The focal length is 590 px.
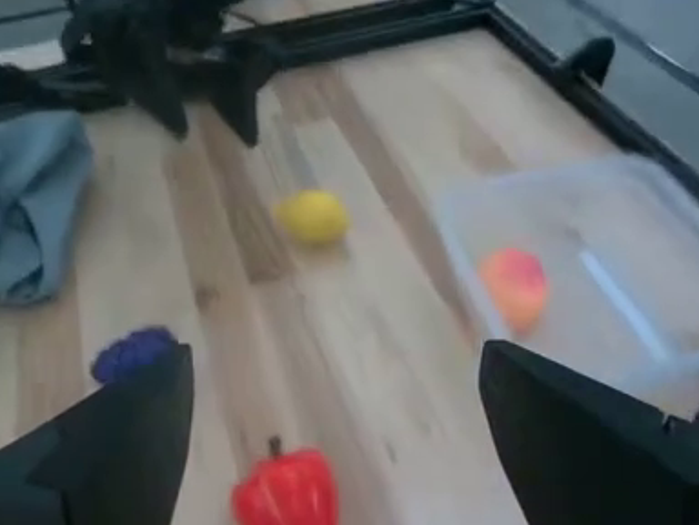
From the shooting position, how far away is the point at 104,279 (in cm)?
45.4

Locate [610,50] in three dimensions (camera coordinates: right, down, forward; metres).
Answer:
(0.263, -0.216, 0.632)

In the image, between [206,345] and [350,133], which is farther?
[350,133]

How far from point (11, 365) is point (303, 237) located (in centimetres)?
23.5

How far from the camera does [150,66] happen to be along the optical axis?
39.8cm

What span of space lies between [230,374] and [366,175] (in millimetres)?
231

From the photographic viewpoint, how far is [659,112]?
7.041 ft

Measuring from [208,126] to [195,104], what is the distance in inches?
1.71

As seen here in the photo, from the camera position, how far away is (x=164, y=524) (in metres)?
0.09

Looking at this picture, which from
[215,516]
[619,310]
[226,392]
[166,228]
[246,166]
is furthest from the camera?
[246,166]

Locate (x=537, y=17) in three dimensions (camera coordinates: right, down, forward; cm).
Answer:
(79.0, -104.1, 260.9)

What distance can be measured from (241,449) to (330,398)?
6.7cm

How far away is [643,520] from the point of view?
6.9 centimetres

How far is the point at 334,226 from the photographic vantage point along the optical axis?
461 millimetres

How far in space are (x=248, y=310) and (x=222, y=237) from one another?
8.0 cm

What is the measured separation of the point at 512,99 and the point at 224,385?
418 mm

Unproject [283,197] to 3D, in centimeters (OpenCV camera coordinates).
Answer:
(-6.0, -5.7, 52.1)

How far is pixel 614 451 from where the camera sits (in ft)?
0.24

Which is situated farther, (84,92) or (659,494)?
(84,92)

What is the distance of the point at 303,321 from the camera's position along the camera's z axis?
1.423 ft

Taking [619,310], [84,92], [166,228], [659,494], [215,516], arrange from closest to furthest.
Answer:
[659,494], [215,516], [619,310], [166,228], [84,92]

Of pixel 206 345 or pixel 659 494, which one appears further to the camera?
pixel 206 345

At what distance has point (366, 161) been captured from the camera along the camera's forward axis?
554mm
